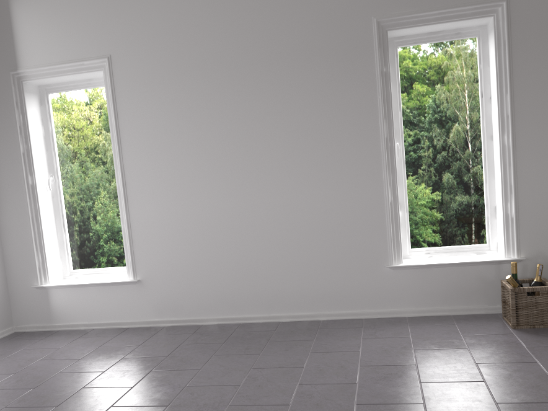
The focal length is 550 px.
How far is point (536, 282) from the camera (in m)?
3.513
